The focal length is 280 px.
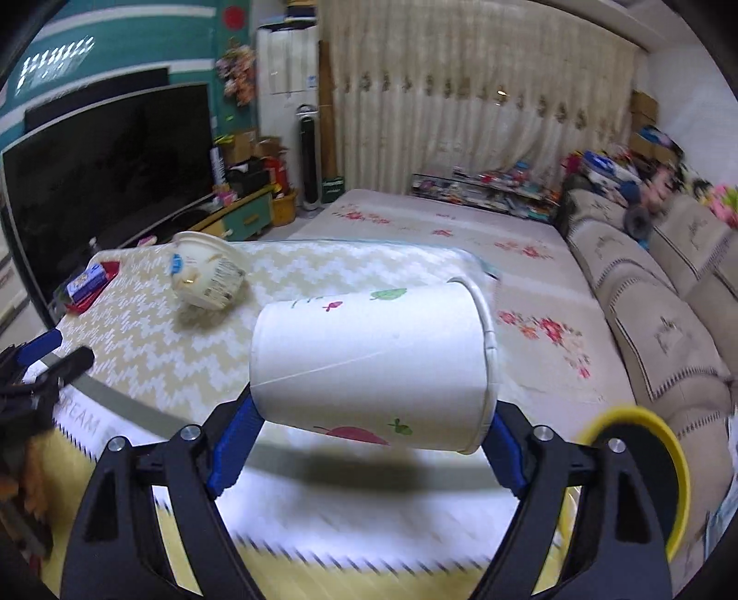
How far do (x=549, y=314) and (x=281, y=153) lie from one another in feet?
7.111

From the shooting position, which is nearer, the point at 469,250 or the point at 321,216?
the point at 469,250

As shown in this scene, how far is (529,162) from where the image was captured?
205.1cm

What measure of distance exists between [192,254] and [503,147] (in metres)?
2.686

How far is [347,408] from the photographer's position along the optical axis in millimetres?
89

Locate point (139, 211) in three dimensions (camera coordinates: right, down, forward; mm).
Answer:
(-1316, -532, 1200)

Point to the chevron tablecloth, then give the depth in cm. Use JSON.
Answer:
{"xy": [152, 342], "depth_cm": 22.8}

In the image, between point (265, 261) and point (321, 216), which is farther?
point (321, 216)

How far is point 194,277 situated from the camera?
230 mm

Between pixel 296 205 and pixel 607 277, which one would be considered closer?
pixel 607 277

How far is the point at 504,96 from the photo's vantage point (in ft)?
5.746

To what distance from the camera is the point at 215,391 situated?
0.193 metres

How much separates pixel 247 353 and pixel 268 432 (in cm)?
7.8

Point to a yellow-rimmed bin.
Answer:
[640,476]

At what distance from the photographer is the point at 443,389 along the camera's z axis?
0.272 feet

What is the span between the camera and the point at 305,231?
1653 millimetres

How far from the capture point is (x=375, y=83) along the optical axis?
2014 millimetres

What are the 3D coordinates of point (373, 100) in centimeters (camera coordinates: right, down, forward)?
(7.0, -185.4, 212.6)

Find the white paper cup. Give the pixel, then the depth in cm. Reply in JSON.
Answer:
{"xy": [373, 365], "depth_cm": 8.8}

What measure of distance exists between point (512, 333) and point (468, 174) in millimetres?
1830
